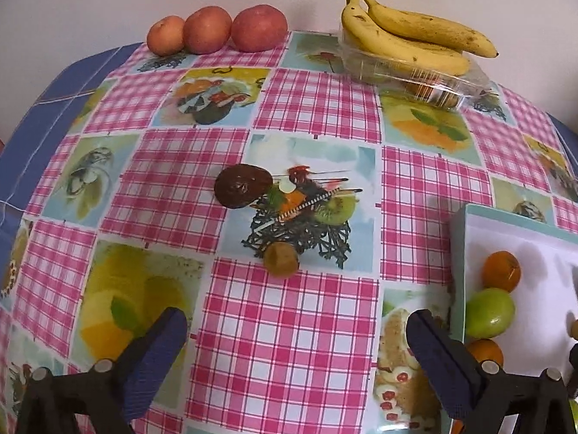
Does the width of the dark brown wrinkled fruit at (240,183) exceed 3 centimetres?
Yes.

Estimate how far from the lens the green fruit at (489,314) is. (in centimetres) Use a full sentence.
The z-distance from the camera to the green fruit at (489,314) is 13.8 centimetres.

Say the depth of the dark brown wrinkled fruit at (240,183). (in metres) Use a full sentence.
The range from the camera to the dark brown wrinkled fruit at (240,183) is 0.187 metres.

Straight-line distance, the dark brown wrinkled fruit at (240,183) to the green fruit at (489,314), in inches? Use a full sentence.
Taking depth into account, the dark brown wrinkled fruit at (240,183) and the green fruit at (489,314) are 7.9 inches apart.

